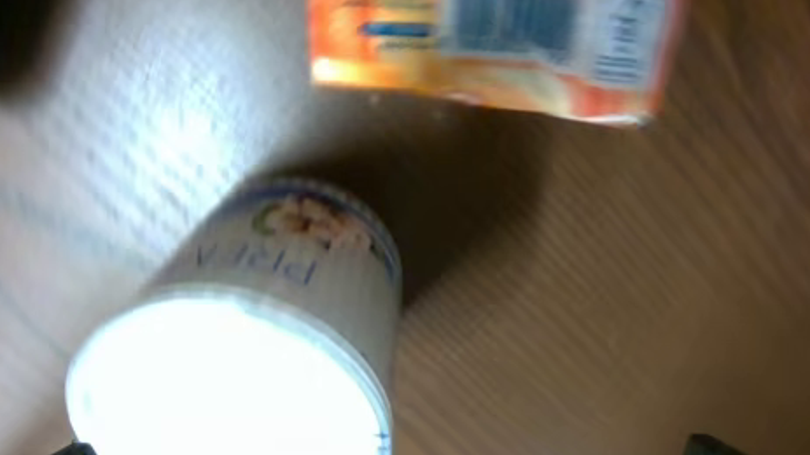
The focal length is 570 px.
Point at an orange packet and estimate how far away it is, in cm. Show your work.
Location: (527, 39)
Endpoints: (310, 46), (674, 46)
Apparent size = 674 - 310 = 364 px
Actual size: about 7.3 cm
Distance = focal length * actual size / apparent size = 570 * 7.3 / 364 = 11.4 cm
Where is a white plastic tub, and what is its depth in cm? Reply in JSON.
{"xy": [228, 382], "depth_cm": 13.1}
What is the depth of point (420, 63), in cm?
11.7
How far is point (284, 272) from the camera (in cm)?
13.7
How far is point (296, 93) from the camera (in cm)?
17.5
